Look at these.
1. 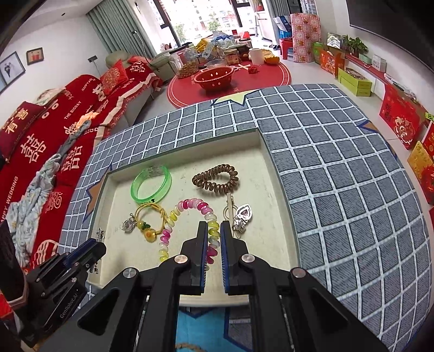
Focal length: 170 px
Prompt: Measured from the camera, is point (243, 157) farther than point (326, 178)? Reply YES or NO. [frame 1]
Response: YES.

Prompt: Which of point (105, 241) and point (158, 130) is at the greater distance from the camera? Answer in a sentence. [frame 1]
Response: Between point (105, 241) and point (158, 130), the more distant from the lens is point (158, 130).

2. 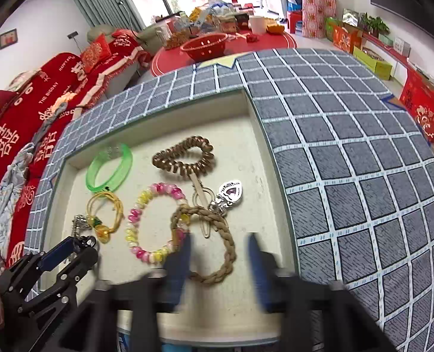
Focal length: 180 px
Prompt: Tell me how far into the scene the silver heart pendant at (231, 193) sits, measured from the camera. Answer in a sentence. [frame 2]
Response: From the look of it, the silver heart pendant at (231, 193) is 148mm from the camera.

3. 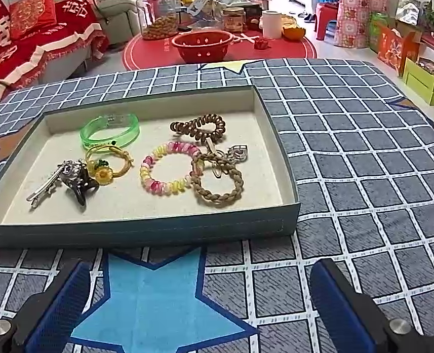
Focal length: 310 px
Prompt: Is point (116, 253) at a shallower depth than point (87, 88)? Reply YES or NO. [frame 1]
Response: YES.

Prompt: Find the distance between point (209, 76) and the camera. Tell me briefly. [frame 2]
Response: Point (209, 76) sits 277mm from the camera.

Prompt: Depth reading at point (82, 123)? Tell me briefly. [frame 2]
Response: The camera sees point (82, 123) at a depth of 356mm.

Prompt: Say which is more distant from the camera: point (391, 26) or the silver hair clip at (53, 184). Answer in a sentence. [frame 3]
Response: Of point (391, 26) and the silver hair clip at (53, 184), the camera is farther from point (391, 26).

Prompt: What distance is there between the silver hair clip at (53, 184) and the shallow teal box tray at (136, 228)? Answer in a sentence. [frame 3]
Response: Going straight from the silver hair clip at (53, 184) to the shallow teal box tray at (136, 228) covers 139mm.

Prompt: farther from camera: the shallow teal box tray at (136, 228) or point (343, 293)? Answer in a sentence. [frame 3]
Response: Between the shallow teal box tray at (136, 228) and point (343, 293), the greater distance from the camera belongs to the shallow teal box tray at (136, 228).

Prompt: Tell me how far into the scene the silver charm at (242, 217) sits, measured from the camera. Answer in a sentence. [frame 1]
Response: The distance from the camera to the silver charm at (242, 217) is 188mm.

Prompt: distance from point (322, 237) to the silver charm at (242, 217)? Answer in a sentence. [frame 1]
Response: The distance from point (322, 237) to the silver charm at (242, 217) is 97mm.

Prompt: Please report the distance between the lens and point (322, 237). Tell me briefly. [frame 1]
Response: Point (322, 237) has a depth from the camera of 150mm.

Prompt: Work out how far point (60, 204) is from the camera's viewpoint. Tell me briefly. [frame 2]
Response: The distance between the lens and point (60, 204) is 201mm.

